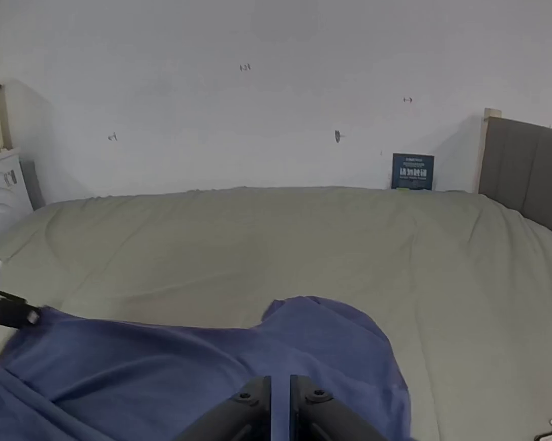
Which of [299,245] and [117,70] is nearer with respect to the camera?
[299,245]

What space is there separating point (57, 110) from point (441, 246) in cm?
169.9

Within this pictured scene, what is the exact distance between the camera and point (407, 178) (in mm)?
1093

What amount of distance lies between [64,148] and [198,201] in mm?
923

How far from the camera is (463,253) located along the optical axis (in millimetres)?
524

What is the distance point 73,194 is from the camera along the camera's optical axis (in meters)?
1.306

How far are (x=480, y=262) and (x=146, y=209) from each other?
98.2 centimetres

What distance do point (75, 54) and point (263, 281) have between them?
4.662 feet

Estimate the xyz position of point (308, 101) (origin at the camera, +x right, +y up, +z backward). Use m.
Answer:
(0.120, 0.455, -1.040)

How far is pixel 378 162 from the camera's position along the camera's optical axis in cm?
109.0

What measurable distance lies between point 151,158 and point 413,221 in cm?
106.5

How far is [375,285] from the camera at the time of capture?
46.2 cm

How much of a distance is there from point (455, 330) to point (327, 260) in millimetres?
269

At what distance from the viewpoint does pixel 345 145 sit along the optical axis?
108.4cm

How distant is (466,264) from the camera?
491mm

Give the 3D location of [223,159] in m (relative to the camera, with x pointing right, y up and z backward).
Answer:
(-0.212, 0.252, -1.160)

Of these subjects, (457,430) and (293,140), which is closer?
(457,430)

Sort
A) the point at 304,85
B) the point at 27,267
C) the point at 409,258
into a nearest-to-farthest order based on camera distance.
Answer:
the point at 409,258
the point at 27,267
the point at 304,85

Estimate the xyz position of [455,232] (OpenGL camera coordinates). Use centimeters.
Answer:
(43.6, -1.8, -61.5)

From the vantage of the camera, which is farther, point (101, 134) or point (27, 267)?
point (101, 134)

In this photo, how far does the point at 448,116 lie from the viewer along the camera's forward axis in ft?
3.199

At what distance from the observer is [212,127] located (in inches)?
43.91

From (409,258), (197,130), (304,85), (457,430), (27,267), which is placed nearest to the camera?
(457,430)
